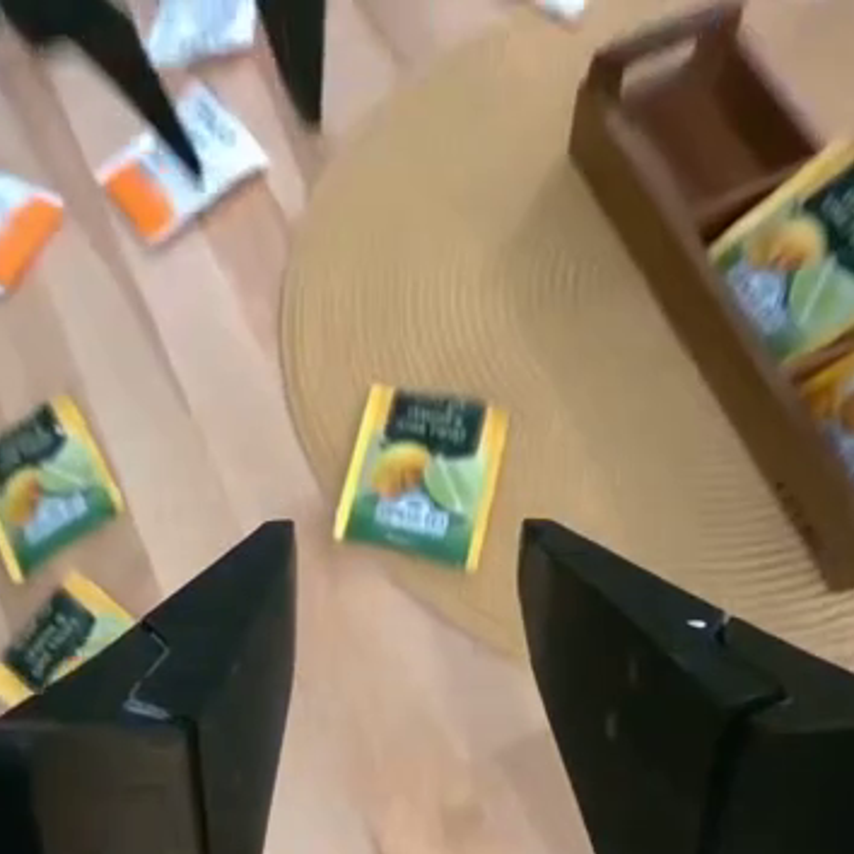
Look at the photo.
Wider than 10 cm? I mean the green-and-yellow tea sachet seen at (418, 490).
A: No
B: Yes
A: No
